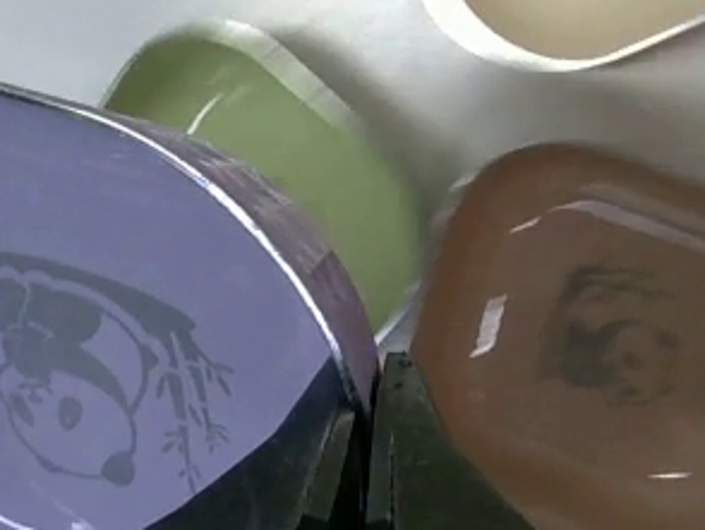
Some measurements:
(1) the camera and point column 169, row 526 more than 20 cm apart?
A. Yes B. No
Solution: B
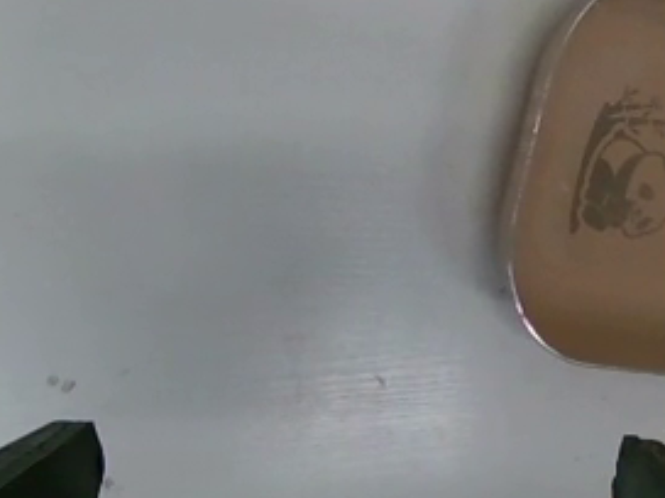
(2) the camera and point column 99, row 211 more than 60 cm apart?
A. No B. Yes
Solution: A
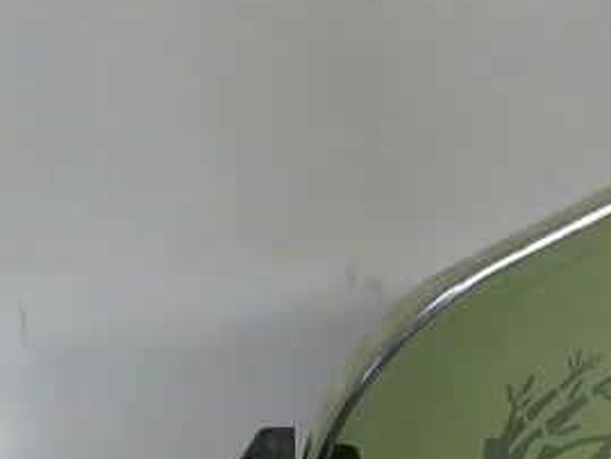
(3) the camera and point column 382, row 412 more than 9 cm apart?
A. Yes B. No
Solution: A
